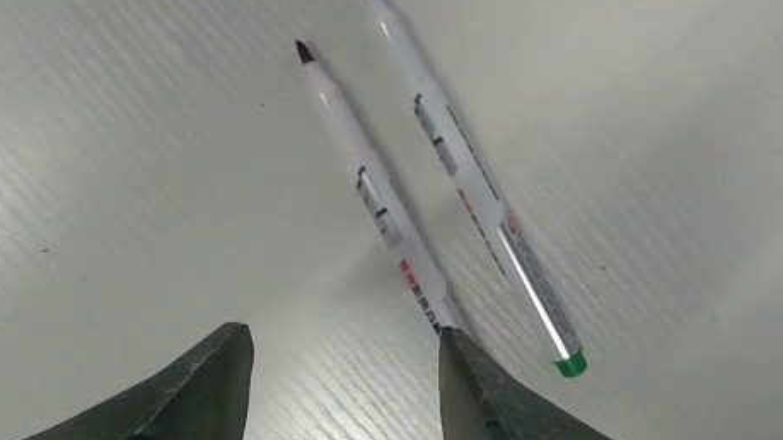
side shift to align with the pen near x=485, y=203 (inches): right: 1.2
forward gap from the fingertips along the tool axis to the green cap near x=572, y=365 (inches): 1.0
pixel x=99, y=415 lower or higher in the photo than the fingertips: lower
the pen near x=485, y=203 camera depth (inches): 7.6
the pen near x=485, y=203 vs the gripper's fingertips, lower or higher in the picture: higher
